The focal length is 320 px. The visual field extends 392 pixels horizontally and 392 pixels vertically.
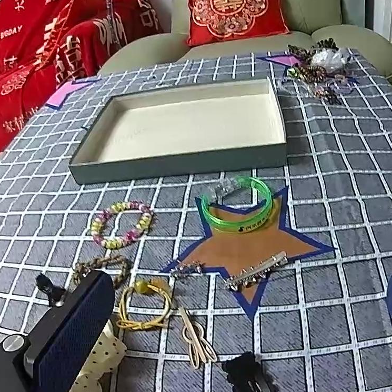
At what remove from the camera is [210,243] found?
1.069 ft

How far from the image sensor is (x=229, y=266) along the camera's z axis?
0.301m

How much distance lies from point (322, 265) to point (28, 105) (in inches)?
54.83

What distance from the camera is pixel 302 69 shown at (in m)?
0.562

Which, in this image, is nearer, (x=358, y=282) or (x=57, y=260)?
(x=358, y=282)

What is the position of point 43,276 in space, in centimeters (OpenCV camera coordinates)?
(-15.9, 8.2, 29.9)

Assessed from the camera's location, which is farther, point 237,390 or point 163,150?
point 163,150

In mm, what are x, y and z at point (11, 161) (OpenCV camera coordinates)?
(-355, -59, 540)

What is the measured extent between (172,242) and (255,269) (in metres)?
0.093

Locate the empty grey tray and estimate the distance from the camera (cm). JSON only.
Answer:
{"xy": [179, 159], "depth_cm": 39.5}

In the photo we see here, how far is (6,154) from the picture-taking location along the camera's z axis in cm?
56.5

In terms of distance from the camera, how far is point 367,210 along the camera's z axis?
311mm

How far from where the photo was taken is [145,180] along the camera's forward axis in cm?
42.2

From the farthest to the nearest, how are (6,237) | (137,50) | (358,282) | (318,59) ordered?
(137,50) > (318,59) > (6,237) > (358,282)

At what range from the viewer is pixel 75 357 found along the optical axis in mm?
86

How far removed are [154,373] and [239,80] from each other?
465mm

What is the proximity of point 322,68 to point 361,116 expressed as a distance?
0.515 ft

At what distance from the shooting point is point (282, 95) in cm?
52.9
